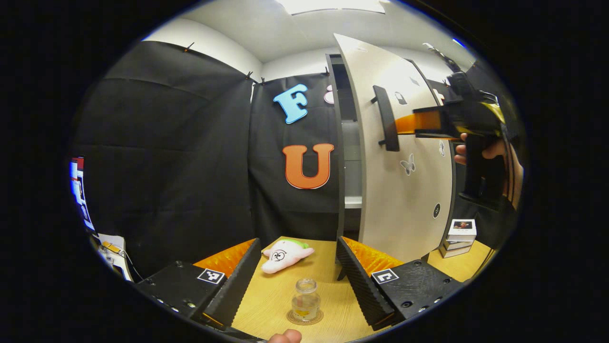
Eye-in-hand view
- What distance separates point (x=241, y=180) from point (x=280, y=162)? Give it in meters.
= 0.278
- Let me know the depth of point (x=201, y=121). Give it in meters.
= 0.672
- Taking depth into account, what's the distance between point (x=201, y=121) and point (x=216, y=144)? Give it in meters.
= 0.183
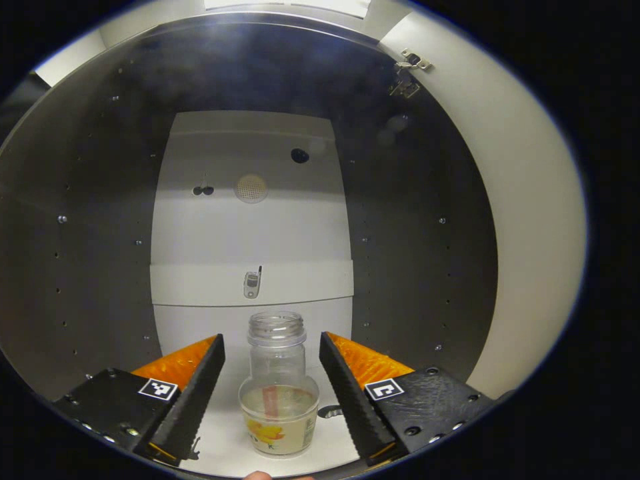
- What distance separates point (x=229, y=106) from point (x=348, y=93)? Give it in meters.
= 0.235
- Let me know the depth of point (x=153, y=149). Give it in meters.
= 0.225
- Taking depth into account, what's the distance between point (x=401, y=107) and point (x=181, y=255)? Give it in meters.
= 0.382
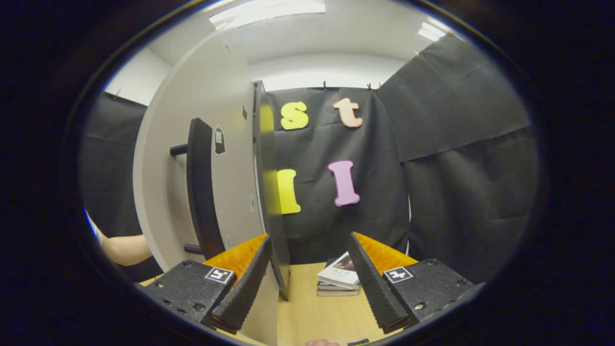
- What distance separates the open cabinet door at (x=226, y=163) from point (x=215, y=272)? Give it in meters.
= 0.201
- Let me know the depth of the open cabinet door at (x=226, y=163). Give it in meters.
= 0.223
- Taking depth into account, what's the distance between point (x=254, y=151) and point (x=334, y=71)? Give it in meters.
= 1.079
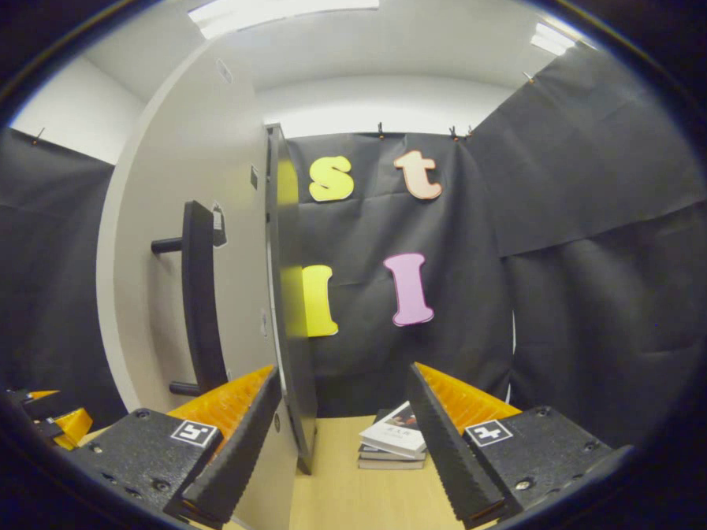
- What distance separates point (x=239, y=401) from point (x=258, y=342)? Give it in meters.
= 0.252
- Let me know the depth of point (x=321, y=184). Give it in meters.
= 0.985
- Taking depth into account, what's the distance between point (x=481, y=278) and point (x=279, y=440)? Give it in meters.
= 0.853
